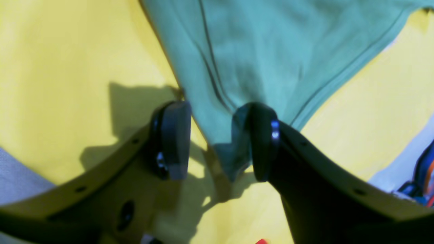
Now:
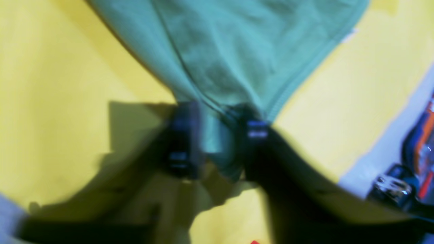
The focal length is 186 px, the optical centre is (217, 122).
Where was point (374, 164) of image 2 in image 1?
[390, 179]
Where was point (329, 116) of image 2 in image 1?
[358, 127]
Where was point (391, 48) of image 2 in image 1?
[428, 66]
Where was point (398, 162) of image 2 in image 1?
[411, 180]
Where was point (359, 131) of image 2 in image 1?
[381, 146]
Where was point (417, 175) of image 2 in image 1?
[425, 194]
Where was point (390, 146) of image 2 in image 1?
[407, 164]
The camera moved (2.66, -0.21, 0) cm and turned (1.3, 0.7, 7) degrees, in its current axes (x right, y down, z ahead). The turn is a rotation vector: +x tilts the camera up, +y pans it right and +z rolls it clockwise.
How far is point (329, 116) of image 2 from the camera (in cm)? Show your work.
Match in image 1: (358, 127)
Lens distortion: small
Without the rotation = (358, 127) rotated by (-1.3, -0.7, -7) degrees = (354, 114)
Disparity in x = 354 − 329 = 25 px
Pixels from centre = 354 − 217 = 137 px
Depth = (focal length × move right − pixels from centre × move ahead) ÷ disparity = (186 × 2.66 − 137 × 0) ÷ 25 = (494.76 − 0) ÷ 25 = 494.76 ÷ 25 = 19.8 cm
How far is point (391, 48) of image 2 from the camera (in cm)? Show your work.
Match in image 1: (428, 66)
Lens distortion: too large to triangulate
Depth by eye ≈ 20.3 cm
